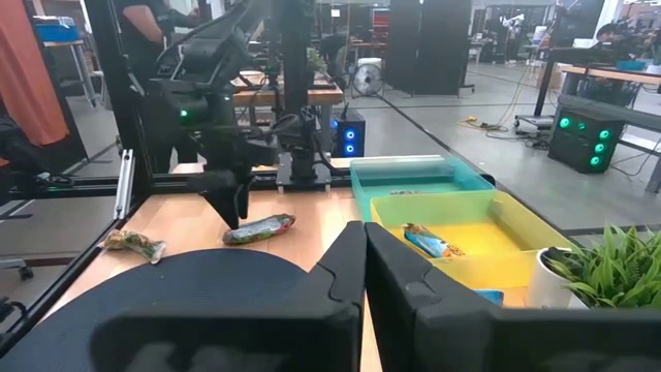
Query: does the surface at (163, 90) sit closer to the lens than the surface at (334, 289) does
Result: nope
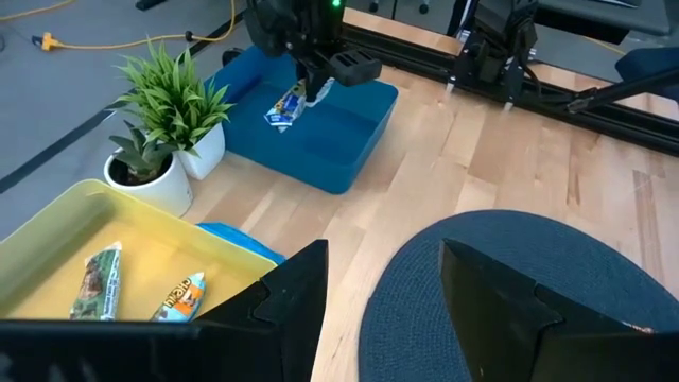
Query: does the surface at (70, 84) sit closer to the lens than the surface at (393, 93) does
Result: nope
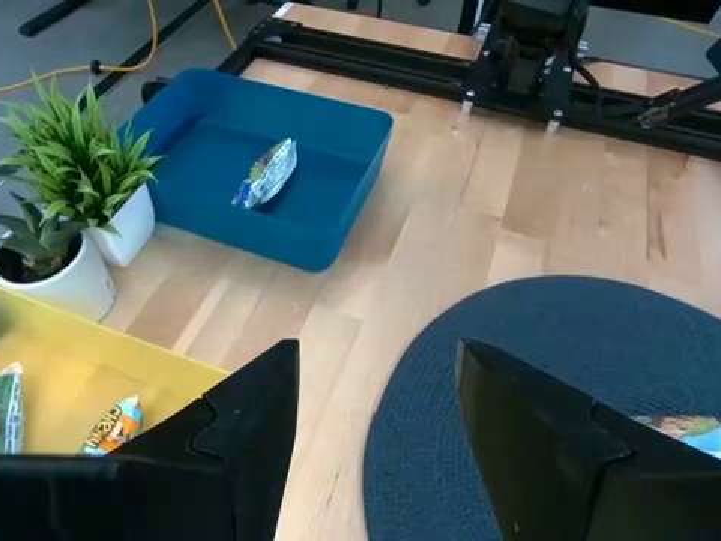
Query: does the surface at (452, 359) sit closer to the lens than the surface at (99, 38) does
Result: yep
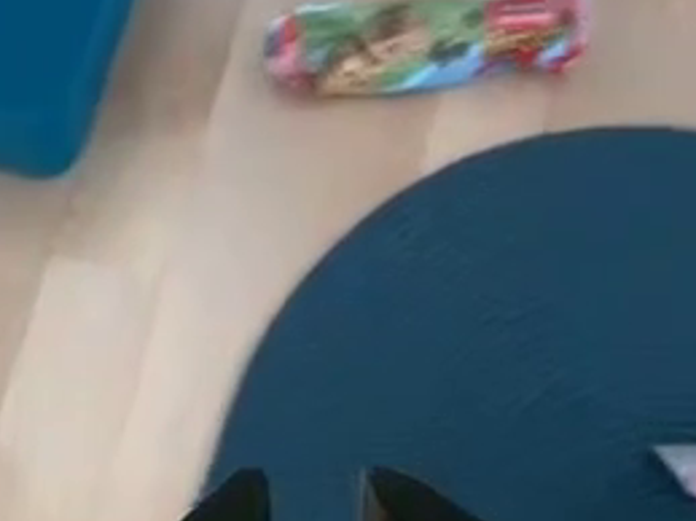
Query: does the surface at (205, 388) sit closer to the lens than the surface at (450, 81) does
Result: yep
